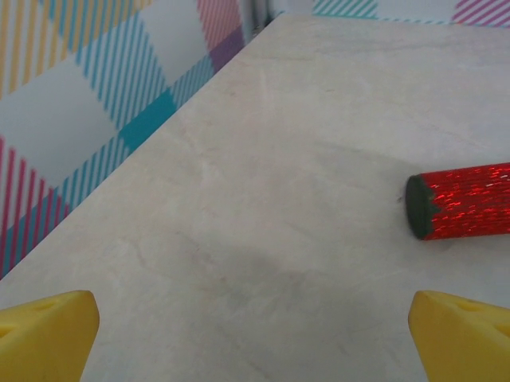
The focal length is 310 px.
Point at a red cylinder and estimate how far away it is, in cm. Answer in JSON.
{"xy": [463, 202], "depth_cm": 16.1}
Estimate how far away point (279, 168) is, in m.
0.245
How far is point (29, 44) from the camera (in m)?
0.238
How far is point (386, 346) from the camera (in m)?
0.156
